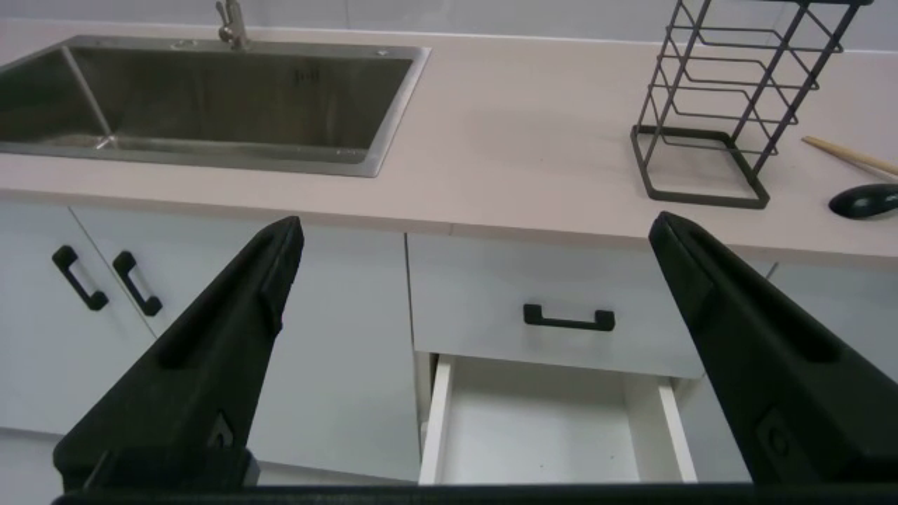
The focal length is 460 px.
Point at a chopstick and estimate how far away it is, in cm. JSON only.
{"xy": [839, 152], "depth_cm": 54.9}
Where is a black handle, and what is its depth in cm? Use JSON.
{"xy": [122, 264], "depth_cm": 54.3}
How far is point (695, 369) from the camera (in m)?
0.577
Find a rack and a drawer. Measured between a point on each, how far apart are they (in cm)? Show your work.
Rack: at (724, 139), depth ≈ 56.3 cm
Drawer: at (535, 422), depth ≈ 72.1 cm
Difference in the image plane ≈ 45.2 cm
Depth difference = 72.1 − 56.3 = 15.8 cm
Distance = √(difference in the image plane² + depth difference²) = √(45.2² + 15.8²) = 47.9 cm
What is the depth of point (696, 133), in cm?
57.1
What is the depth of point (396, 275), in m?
0.514
